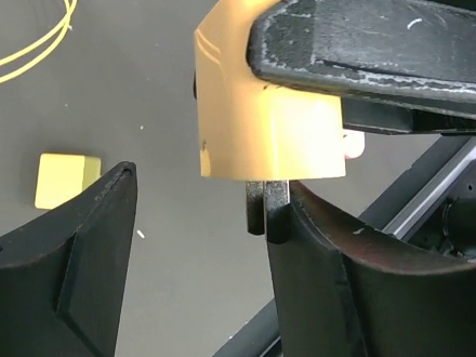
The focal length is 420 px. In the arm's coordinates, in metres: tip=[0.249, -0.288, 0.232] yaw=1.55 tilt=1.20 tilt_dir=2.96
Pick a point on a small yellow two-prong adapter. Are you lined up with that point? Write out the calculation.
Small yellow two-prong adapter: at (265, 131)
Where the gripper would land if lowered straight down: (197, 170)
Error right in the image ≈ -0.010 m (measured parallel to the ground, though from here the point appears right of the landing spot)
Error up in the image ≈ -0.002 m
Image right, in the arm's axes = (cos(yaw), sin(yaw)) = (cos(1.55), sin(1.55)) = (0.021, 1.000)
Image up, in the arm's axes = (-sin(yaw), cos(yaw)) = (-1.000, 0.021)
Move = error right × image right + error up × image up = -0.010 × (0.021, 1.000) + (-0.002) × (-1.000, 0.021) = (0.002, -0.010) m
Target = tip + move = (0.249, -0.288) + (0.002, -0.010) = (0.251, -0.298) m
Distance to move = √(0.002² + (-0.010)²) = 0.010 m
Lined up (within 0.02 m)? 0.010 < 0.02, so yes
